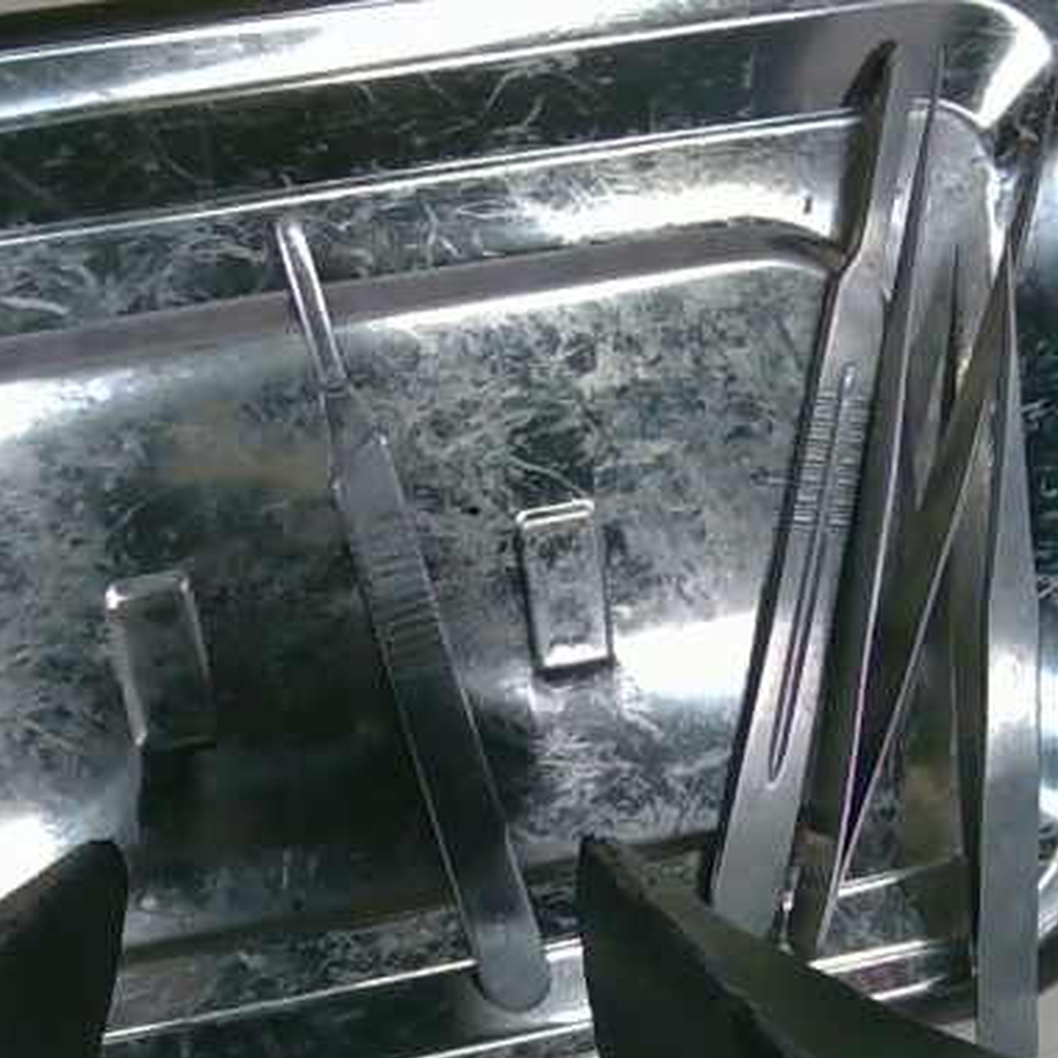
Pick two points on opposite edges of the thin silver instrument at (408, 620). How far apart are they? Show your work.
Physical size ≈ 12.6 cm
Endpoints: (288, 218), (524, 1009)
Apparent size = √((524 - 288)² + (1009 - 218)²) = 825 px
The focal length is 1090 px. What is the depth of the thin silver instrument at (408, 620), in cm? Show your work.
Distance = focal length · physical size / apparent size = 1090 · 12.6 / 825 = 16.6 cm
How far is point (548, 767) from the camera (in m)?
0.168
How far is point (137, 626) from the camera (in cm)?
15.5
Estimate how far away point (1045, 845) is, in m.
0.182
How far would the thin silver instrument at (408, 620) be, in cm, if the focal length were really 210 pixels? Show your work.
Distance = focal length · physical size / apparent size = 210 · 12.6 / 825 = 3.2 cm
